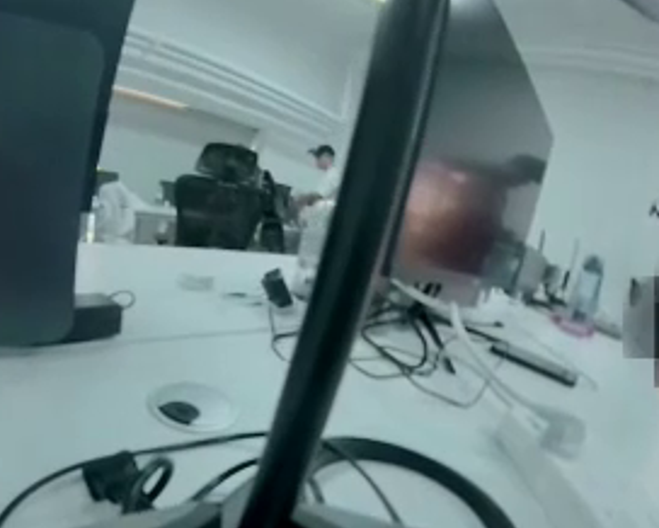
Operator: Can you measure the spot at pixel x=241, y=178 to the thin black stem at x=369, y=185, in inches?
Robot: 77.9 inches.
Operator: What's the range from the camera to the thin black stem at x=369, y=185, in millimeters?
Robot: 65 millimeters.
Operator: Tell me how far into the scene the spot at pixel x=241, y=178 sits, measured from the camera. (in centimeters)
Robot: 193.3 centimeters.
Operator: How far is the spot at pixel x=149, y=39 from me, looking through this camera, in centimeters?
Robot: 257.2 centimeters.
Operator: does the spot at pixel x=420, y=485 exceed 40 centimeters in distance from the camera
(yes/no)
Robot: No.
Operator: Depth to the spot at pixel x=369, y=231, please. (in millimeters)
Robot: 66 millimeters.
